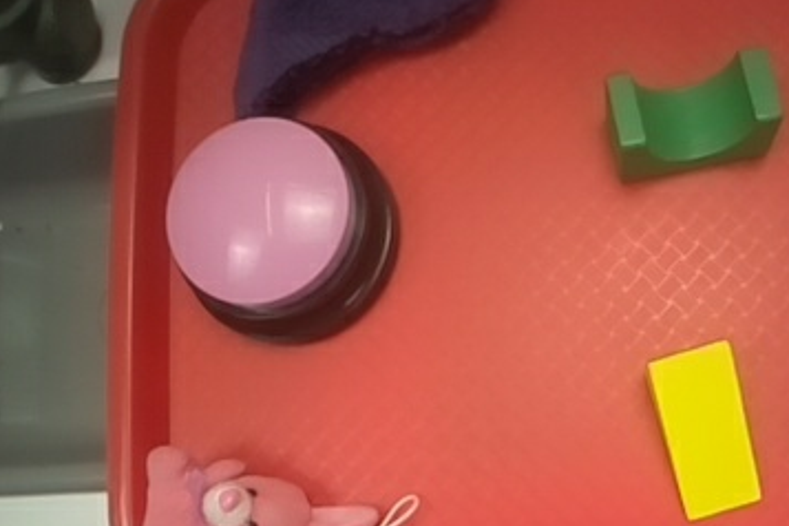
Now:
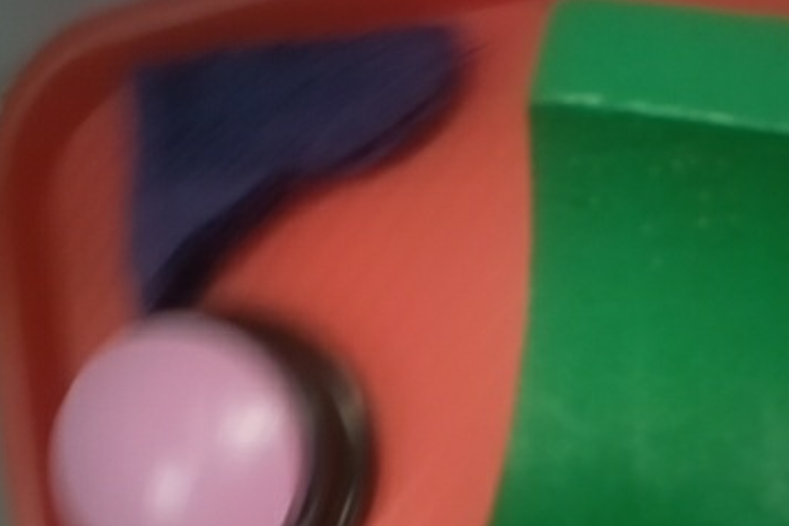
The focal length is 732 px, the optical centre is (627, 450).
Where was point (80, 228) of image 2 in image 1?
[200, 67]
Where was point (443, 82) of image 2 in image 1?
out of view
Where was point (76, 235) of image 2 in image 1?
[196, 71]
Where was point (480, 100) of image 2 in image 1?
[509, 14]
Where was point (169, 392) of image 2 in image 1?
[263, 163]
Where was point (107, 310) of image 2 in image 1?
[211, 126]
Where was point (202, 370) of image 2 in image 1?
[290, 151]
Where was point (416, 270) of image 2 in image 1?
[447, 122]
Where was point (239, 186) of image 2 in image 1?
[331, 43]
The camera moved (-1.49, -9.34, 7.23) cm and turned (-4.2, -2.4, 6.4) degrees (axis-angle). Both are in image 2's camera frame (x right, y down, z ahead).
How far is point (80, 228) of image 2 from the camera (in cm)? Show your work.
Same point in image 1: (200, 67)
Lens distortion: too large to triangulate
Depth by eye ≈ 21.7 cm
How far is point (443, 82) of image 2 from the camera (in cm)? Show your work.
Same point in image 1: out of view, so can't triangulate
Depth by eye ≈ 20.0 cm
